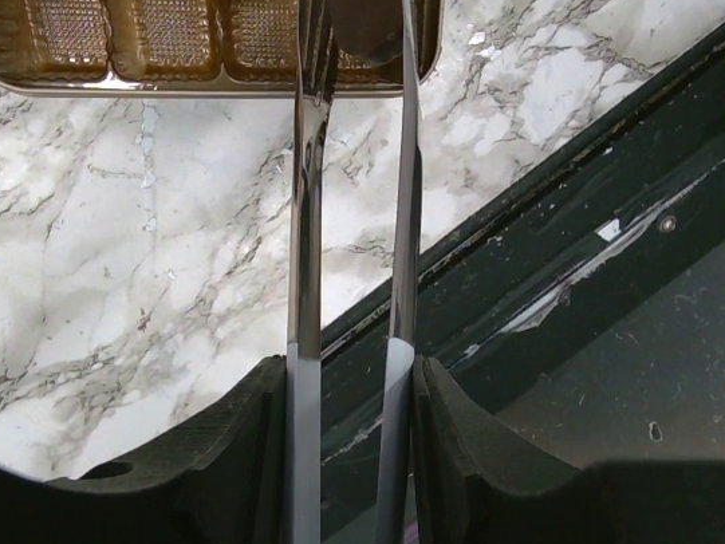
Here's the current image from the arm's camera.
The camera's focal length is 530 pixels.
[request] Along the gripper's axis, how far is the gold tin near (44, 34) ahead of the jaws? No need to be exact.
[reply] 16 cm
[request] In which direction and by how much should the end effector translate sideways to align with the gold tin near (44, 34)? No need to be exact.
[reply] left by 14 cm
